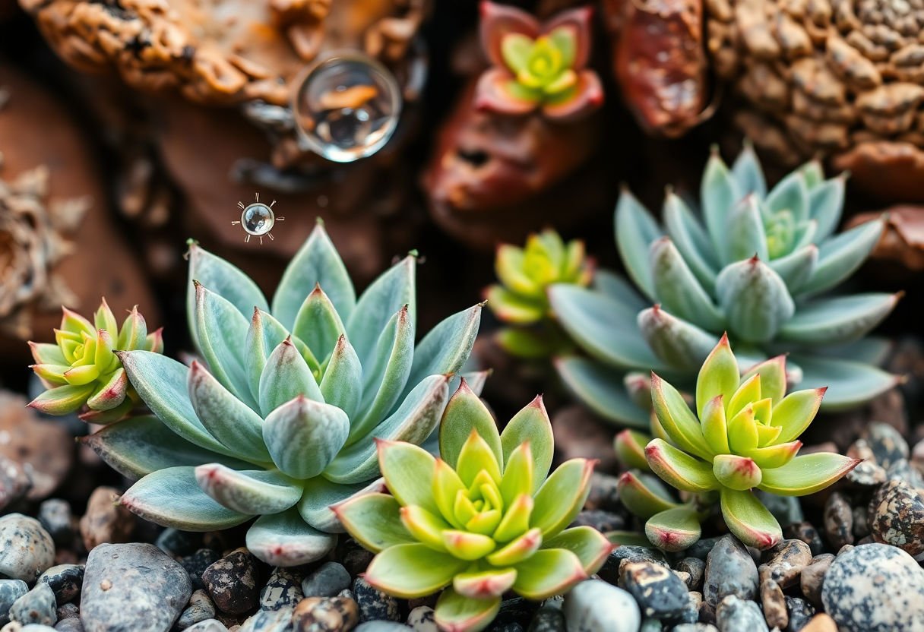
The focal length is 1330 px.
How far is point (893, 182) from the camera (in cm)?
38.5
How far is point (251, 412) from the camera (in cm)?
30.7
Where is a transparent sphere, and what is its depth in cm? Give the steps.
Position in the image: (346, 106)
Endpoints: (316, 153), (377, 62)
Apparent span = √((377 − 316)² + (153 − 62)²) = 110 px
Physical span ≈ 3.2 cm
Depth = focal length × physical span / apparent span = 1330 × 3.2 / 110 = 38.7 cm
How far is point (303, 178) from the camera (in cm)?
41.7
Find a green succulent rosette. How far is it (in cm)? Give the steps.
Position in the image: (283, 400)
Endpoints: (122, 503), (479, 306)
Apparent span = √((479 − 122)² + (503 − 306)²) = 408 px
Physical span ≈ 9.7 cm
Depth = focal length × physical span / apparent span = 1330 × 9.7 / 408 = 31.6 cm
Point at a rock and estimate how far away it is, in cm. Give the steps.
Position in the image: (729, 572)
Endpoints: (717, 605), (735, 537)
Apparent span = √((735 − 717)² + (605 − 537)²) = 70 px
Physical span ≈ 1.6 cm
Depth = focal length × physical span / apparent span = 1330 × 1.6 / 70 = 30.4 cm
